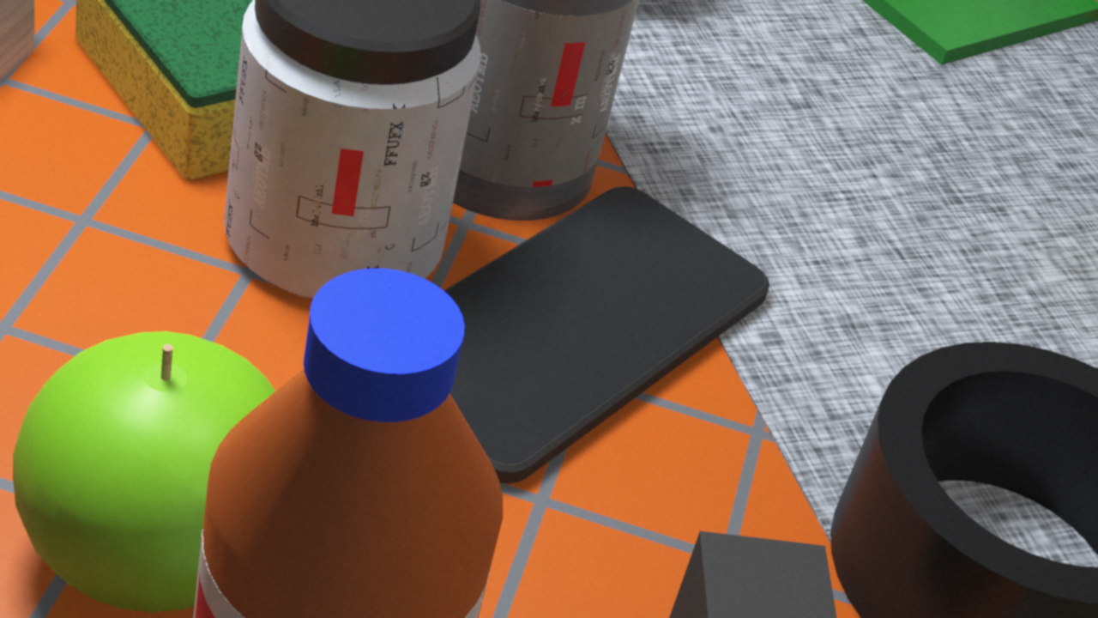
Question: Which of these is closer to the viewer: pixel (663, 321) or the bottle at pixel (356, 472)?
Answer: the bottle at pixel (356, 472)

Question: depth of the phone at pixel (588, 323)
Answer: about 61.2cm

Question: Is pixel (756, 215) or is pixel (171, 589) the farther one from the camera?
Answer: pixel (756, 215)

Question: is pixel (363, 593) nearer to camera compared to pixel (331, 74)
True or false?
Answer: true

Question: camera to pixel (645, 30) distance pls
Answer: about 76.4cm

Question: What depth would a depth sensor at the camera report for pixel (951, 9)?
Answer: about 80.8cm

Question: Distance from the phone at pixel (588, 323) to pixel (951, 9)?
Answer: about 28.4cm

